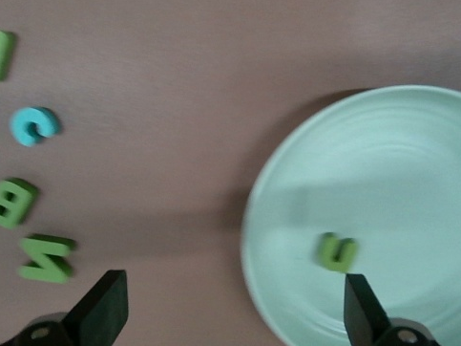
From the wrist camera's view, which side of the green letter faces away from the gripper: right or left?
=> right
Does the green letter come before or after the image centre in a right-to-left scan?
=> before
